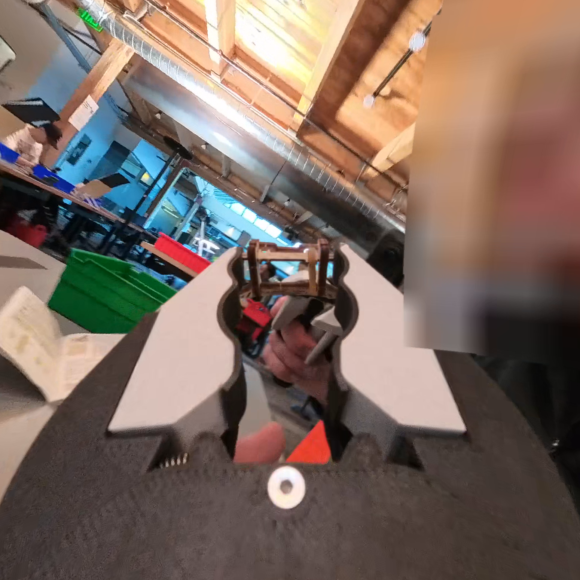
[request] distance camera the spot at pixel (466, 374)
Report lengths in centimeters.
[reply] 7.4
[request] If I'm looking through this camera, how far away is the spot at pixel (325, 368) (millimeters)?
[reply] 306
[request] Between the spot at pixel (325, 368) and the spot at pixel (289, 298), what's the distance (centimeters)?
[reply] 9.8
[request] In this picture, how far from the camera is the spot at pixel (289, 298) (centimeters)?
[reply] 24.9
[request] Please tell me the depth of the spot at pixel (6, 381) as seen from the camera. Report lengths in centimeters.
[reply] 29.1
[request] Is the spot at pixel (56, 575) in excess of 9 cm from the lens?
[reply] Nope.
